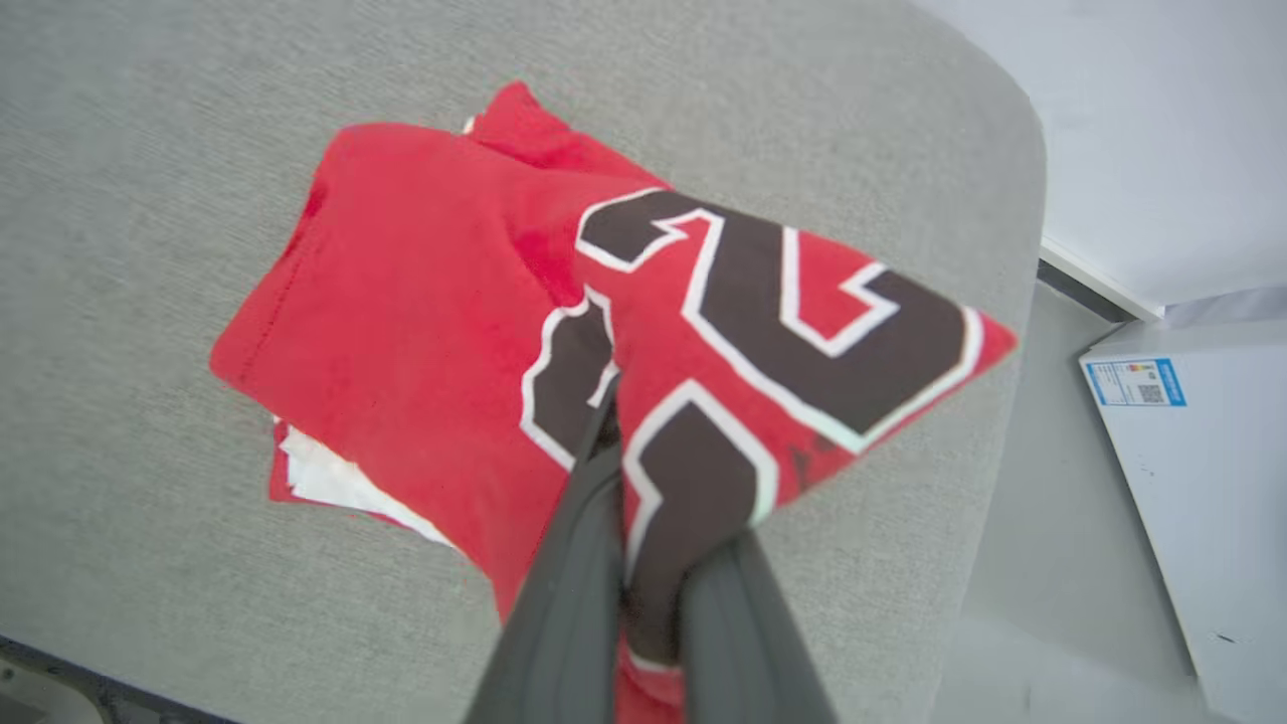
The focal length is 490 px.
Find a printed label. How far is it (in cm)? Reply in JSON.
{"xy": [1137, 383], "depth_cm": 74.9}
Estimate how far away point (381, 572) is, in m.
0.200
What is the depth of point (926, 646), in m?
0.252
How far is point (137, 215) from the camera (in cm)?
18.5
